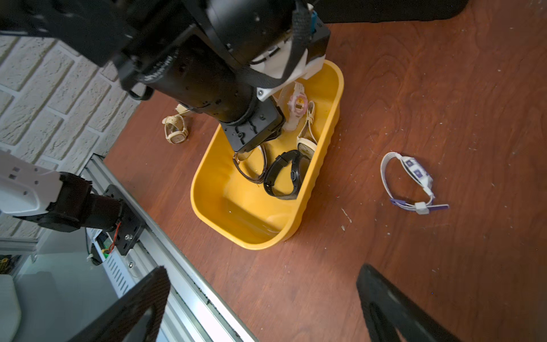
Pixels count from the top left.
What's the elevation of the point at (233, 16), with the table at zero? 0.206m
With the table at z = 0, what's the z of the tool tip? 0.160m
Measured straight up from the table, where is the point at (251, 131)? 0.096m
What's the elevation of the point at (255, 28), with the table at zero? 0.195m
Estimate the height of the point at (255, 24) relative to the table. 0.196m
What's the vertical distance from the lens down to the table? 0.258m
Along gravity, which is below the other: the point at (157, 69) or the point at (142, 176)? The point at (142, 176)
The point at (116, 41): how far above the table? 0.228m
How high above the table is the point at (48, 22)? 0.249m
